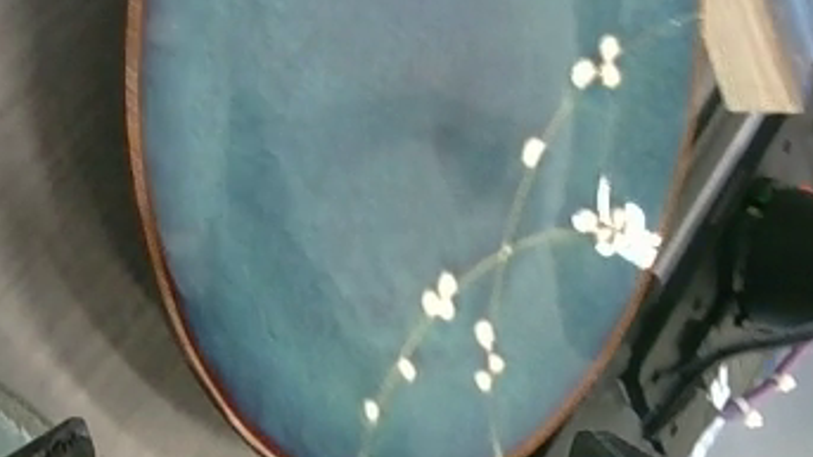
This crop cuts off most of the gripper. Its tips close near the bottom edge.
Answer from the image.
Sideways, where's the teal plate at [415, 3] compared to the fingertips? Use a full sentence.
Taken left-right from the claw, the teal plate at [415, 3] is located 0.8 inches to the right.
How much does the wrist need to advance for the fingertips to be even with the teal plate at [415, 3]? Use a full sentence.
Projected onto the approach axis, the distance from the fingertips to the teal plate at [415, 3] comes to 5.5 inches.
